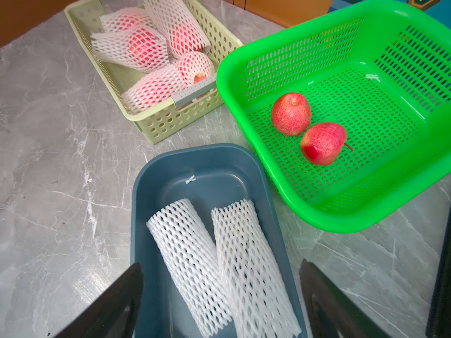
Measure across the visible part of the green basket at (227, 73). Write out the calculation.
Real size ≈ 28.1 cm
Edges: (321, 17), (425, 189)
Apparent size = √((425 − 321)² + (189 − 17)²) = 201 px
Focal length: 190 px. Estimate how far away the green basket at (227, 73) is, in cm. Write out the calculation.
Depth = focal length × real size / apparent size = 190 × 28.1 / 201 = 26.6 cm
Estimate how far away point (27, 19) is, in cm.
43.9
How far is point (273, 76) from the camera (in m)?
0.338
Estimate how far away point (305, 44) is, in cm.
32.0
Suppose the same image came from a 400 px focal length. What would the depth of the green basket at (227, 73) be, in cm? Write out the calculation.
Depth = focal length × real size / apparent size = 400 × 28.1 / 201 = 55.9 cm
